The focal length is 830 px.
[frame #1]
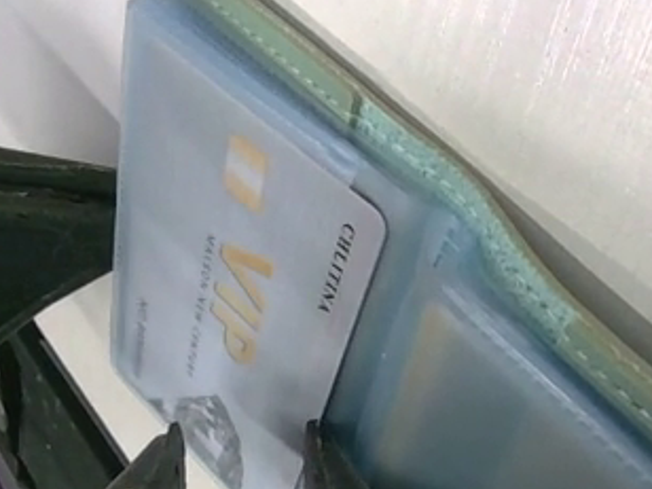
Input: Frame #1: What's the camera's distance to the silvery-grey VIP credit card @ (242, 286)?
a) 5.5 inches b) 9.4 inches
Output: a)
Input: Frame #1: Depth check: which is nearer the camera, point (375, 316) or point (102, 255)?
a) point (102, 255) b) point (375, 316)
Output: b)
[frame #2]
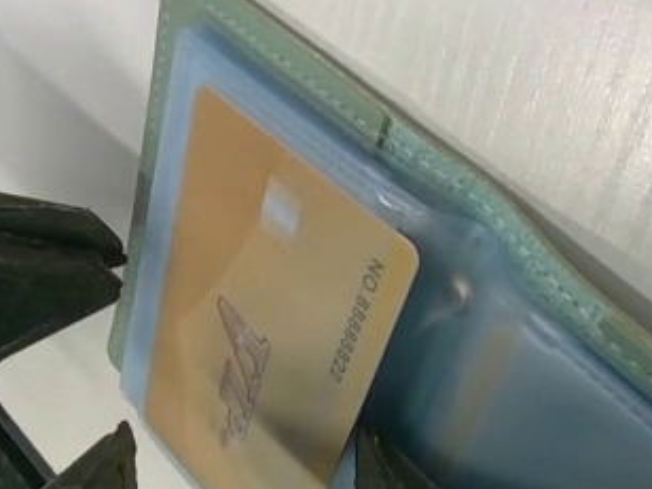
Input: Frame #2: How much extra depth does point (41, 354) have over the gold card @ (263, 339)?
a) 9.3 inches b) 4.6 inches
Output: b)
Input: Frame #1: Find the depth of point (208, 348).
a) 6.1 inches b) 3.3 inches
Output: a)
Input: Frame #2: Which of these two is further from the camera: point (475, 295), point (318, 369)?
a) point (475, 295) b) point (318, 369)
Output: b)
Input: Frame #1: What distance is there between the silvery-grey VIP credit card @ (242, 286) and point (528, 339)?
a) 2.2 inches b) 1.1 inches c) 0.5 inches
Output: a)
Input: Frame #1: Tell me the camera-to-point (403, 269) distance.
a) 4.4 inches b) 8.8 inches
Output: a)
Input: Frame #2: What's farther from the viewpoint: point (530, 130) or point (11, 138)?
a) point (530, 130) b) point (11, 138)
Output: b)
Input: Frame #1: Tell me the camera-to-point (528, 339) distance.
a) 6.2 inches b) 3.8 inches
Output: b)
